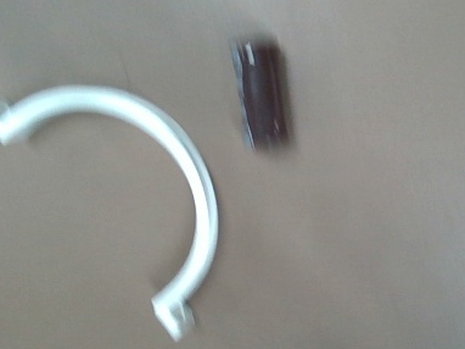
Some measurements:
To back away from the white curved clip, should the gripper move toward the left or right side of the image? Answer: right
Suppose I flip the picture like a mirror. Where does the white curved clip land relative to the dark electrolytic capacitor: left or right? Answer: right
